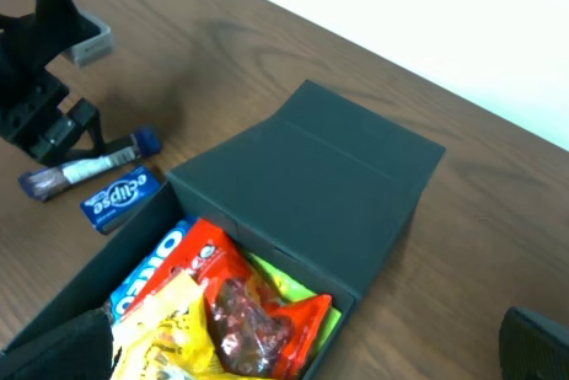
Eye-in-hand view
I need the approach-axis distance from the fingertips to the box at (310,183). Answer in cm.
Answer: 31.0 cm along the approach axis.
distance camera the small blue packet at (108,208)
Answer in cm.
Answer: About 40.5 cm from the camera.
Relative to my gripper, is the small blue packet at (108,208) on the left or the right?
Answer: left
How far must I translate sideways so my jaws align with the box at (310,183) (cm)?
Answer: 0.9 cm to the right, more or less.
